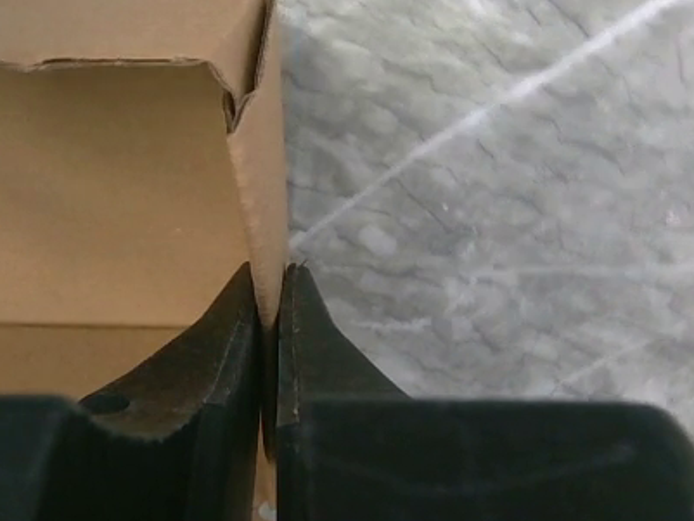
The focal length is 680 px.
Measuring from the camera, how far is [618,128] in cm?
16.8

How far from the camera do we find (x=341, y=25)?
0.524ft

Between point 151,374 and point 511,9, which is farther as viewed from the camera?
point 511,9

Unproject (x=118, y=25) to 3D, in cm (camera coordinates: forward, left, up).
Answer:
(10.4, 3.7, 3.8)

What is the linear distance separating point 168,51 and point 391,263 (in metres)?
0.100

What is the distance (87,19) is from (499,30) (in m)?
0.097

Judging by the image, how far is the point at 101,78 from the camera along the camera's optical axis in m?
0.144

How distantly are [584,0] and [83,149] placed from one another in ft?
0.400

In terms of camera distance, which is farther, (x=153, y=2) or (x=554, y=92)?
(x=554, y=92)

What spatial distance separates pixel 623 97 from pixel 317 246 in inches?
3.29

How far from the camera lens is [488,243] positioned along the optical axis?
17.8cm

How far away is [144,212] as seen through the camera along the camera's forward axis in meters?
0.161

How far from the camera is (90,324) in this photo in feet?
0.591

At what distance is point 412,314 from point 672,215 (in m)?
0.070

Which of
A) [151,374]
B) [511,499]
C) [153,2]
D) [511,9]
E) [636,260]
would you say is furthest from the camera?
[636,260]

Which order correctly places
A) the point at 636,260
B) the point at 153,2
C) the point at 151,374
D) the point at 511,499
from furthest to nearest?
the point at 636,260
the point at 153,2
the point at 151,374
the point at 511,499

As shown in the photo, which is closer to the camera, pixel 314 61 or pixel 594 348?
pixel 314 61

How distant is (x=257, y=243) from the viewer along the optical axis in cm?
10.6

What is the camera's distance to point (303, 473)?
0.033m

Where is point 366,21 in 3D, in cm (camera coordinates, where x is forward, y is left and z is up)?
(16.0, -0.5, 5.7)

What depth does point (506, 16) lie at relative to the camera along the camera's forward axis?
159mm

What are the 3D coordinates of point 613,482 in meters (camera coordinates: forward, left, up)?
(0.033, -0.012, -0.010)
